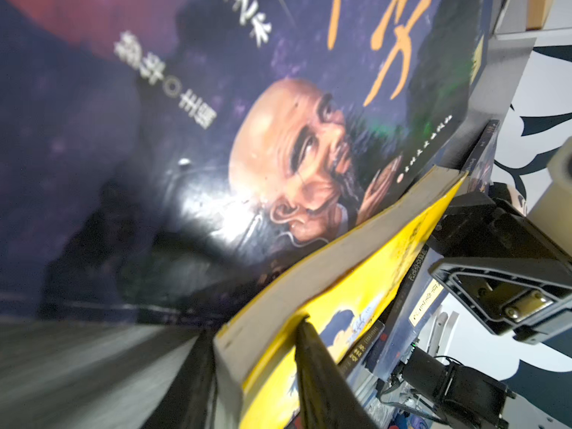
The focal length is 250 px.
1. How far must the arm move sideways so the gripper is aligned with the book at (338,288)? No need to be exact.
3 cm to the right
